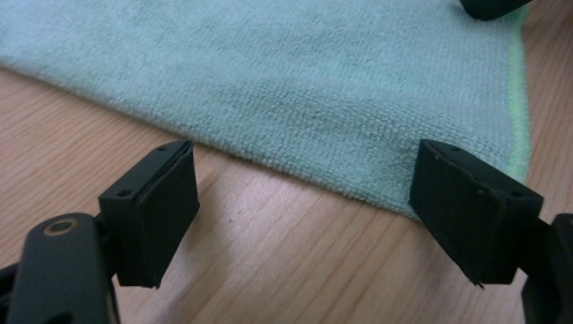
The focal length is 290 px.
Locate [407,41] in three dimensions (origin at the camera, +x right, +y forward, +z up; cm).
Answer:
(5.0, 12.1, 5.0)

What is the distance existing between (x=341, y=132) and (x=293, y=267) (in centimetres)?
4.8

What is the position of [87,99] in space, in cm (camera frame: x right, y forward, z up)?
(-8.6, 12.5, 2.7)

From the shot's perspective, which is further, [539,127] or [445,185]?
[539,127]

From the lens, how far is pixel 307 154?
97 mm

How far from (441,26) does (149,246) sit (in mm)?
139

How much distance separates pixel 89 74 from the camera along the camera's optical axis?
12.7 cm

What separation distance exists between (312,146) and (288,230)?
0.030 meters

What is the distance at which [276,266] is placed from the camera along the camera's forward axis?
9.7cm

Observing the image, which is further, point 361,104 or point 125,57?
point 125,57

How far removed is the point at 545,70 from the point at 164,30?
17.0 centimetres

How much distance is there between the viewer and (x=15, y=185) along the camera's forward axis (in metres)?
0.110

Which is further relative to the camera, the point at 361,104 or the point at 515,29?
the point at 515,29

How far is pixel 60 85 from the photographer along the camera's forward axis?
0.419ft

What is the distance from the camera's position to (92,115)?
122mm

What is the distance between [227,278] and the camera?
9.6 cm

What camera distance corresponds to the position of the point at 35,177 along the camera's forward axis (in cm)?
11.1

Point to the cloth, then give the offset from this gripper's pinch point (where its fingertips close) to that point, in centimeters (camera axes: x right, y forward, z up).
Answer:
[304, 74], offset (0.2, 0.0, 2.7)
